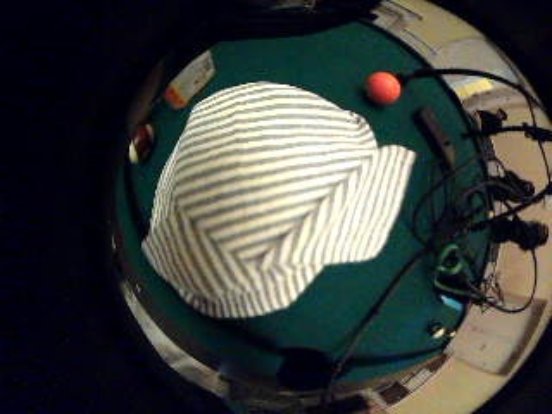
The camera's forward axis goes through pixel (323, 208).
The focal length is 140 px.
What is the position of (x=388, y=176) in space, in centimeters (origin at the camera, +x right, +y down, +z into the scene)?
(8.1, -4.0, 16.1)

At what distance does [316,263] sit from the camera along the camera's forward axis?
0.143 m

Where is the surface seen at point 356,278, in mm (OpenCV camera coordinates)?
(39, 83, 153)

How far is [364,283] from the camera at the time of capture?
0.504 feet

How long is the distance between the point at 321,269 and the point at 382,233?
0.271 feet

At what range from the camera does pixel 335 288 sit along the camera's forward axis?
0.486ft

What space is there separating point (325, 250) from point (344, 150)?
11.1cm

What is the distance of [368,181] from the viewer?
0.511 ft

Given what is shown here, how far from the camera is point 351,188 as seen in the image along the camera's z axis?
0.497 feet

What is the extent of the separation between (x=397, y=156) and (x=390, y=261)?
140 millimetres

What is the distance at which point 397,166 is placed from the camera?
0.537 feet

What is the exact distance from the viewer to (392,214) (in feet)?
0.532

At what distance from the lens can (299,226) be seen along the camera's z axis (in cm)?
13.7

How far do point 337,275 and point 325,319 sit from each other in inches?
2.59

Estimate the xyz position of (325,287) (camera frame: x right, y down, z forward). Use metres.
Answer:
(0.002, 0.090, 0.147)

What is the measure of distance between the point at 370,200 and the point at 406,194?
64 millimetres

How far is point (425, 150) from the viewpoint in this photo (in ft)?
0.612

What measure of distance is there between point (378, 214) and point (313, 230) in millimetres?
79
